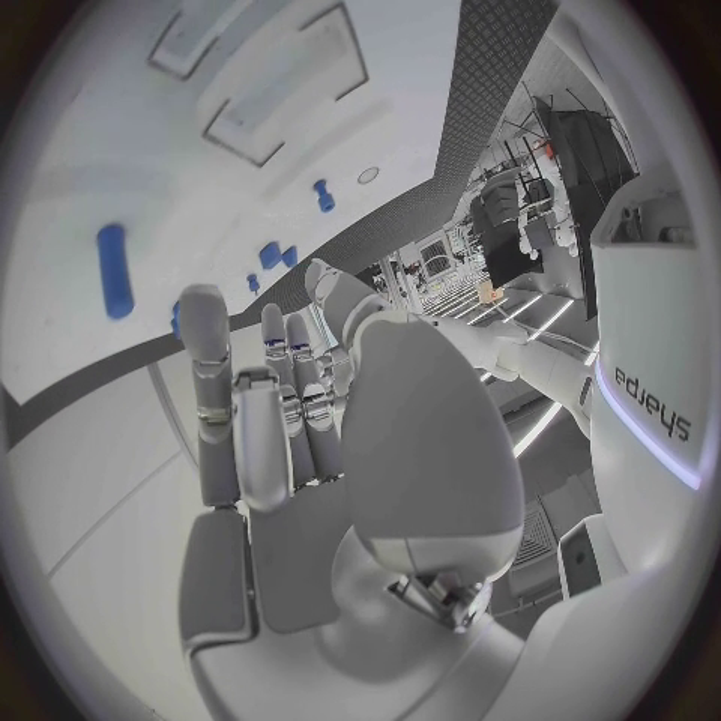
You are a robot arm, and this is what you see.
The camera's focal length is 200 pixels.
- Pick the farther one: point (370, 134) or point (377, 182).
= point (377, 182)
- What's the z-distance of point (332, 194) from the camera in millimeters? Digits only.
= 169
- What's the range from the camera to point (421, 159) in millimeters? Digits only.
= 171
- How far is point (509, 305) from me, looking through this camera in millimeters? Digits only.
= 3262
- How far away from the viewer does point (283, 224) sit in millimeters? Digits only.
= 176
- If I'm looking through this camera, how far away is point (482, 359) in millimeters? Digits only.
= 419
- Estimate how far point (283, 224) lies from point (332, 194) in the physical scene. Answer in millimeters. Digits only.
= 54
